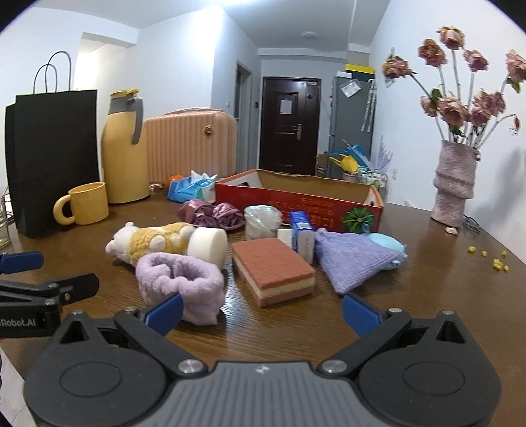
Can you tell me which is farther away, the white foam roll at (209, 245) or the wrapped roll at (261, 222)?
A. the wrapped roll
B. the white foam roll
A. the wrapped roll
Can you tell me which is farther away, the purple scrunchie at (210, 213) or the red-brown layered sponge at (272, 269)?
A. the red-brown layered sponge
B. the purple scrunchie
B. the purple scrunchie
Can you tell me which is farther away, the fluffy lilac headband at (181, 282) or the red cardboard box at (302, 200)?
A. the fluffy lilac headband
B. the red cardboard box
B. the red cardboard box
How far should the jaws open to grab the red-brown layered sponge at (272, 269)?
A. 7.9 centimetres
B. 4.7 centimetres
A. 7.9 centimetres
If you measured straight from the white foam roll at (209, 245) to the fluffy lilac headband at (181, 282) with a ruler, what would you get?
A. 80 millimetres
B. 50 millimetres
A. 80 millimetres
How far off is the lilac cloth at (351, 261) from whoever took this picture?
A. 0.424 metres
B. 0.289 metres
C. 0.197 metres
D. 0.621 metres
B. 0.289 metres
